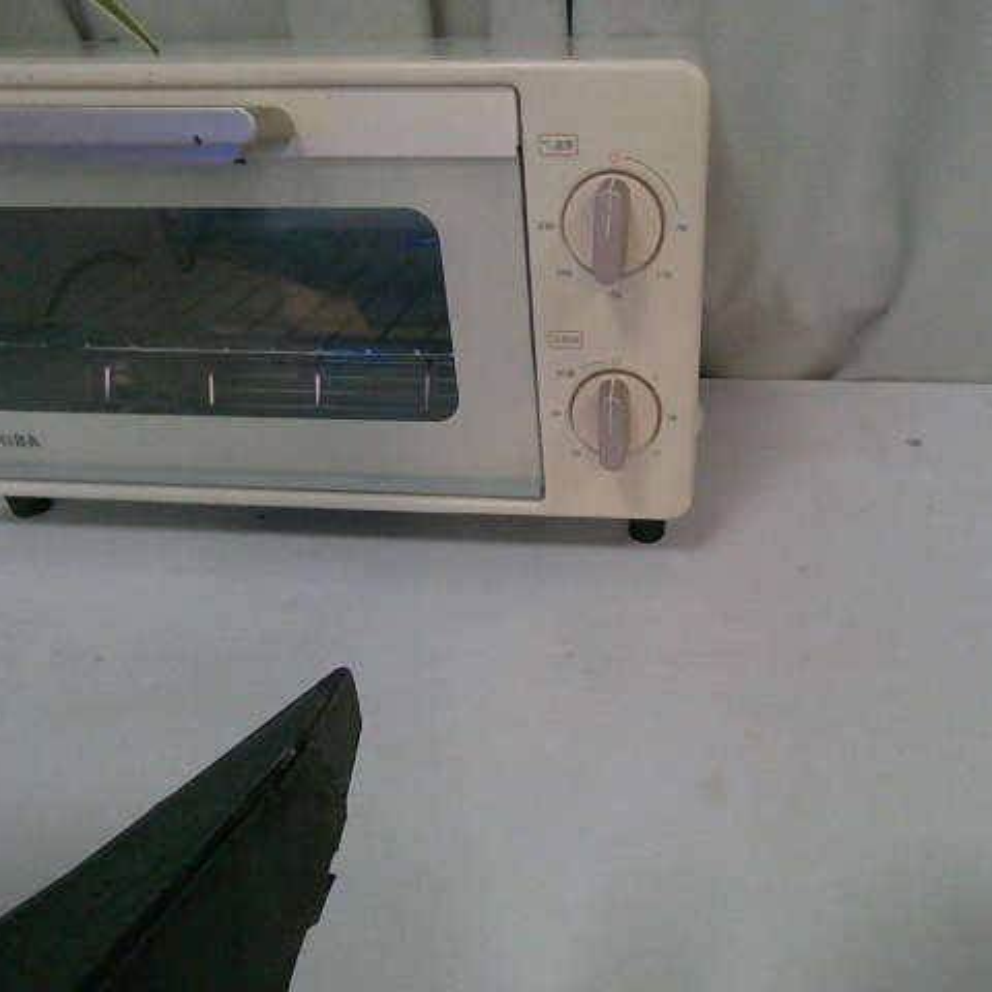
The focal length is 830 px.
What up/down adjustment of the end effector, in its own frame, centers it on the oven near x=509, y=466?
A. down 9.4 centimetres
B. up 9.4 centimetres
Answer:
A.
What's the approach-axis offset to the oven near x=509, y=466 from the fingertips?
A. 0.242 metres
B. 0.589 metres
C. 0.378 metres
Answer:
A.
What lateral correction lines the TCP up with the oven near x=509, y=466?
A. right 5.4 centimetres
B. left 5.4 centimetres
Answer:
B.
